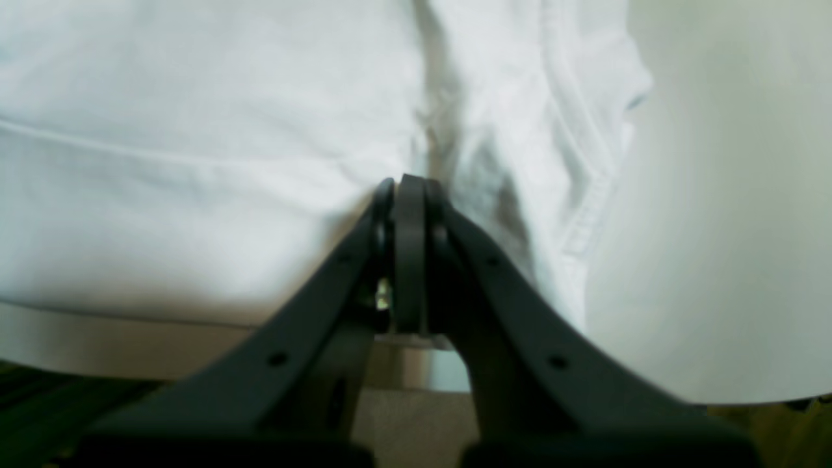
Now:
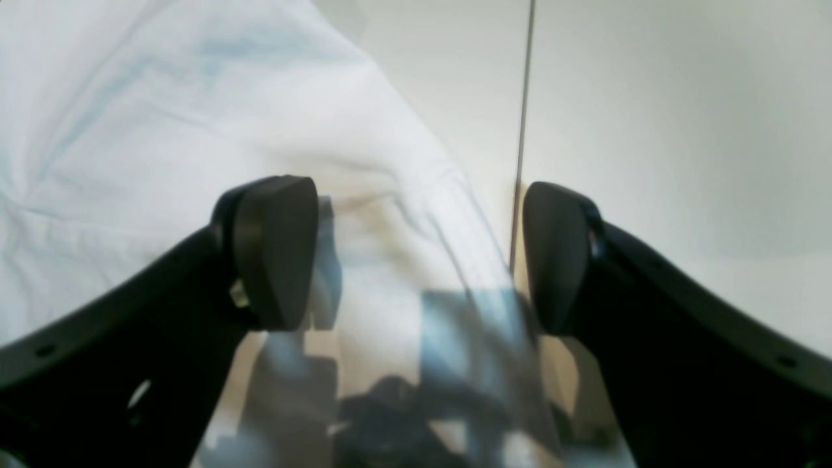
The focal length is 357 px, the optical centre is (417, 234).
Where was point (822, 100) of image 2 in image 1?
out of view
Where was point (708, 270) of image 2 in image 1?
out of view
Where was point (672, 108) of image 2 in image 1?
out of view
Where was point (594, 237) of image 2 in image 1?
on the gripper
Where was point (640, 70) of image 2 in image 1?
out of view
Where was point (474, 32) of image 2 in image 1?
out of view
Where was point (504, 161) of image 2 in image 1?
out of view
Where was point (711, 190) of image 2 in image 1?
out of view
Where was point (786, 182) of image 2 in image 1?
out of view
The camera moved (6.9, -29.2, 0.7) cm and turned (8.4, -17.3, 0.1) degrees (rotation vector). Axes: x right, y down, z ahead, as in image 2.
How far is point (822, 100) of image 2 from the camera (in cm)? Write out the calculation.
In image 1: out of view, so can't triangulate
Estimated depth ~ 11.0 cm
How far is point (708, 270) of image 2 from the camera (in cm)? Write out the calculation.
In image 1: out of view, so can't triangulate
Estimated depth ~ 11.0 cm
